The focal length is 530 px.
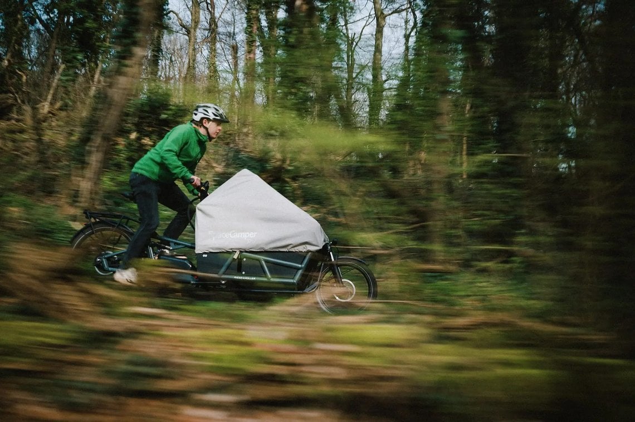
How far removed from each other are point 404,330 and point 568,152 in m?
1.11

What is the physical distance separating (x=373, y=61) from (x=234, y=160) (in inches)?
259

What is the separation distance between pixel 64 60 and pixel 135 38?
19.2 ft

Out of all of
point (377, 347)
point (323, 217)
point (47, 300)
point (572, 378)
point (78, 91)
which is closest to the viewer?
point (572, 378)

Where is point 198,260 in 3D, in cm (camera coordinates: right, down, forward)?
(-115, 48, 509)

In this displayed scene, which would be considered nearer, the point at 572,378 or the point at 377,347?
the point at 572,378

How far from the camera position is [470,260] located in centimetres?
310

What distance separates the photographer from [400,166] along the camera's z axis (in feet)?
10.9

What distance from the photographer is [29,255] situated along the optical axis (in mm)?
2598

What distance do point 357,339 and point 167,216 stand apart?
25.6 ft

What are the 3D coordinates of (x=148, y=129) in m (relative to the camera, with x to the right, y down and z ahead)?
(-3.56, -1.72, 11.15)

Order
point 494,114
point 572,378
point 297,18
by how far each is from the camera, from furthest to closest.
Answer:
1. point 297,18
2. point 494,114
3. point 572,378

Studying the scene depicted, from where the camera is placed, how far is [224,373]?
194cm

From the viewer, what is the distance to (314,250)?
500cm

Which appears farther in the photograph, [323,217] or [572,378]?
[323,217]

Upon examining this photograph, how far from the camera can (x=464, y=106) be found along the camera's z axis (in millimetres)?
2992

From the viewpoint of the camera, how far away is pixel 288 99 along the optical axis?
11.3 ft

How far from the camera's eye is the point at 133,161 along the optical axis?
10797 millimetres

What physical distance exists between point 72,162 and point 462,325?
892 cm

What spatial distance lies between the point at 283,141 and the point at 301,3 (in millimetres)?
904

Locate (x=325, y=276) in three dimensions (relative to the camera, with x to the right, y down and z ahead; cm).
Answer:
(8, 63, 509)

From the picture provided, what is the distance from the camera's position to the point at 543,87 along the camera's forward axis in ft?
8.54
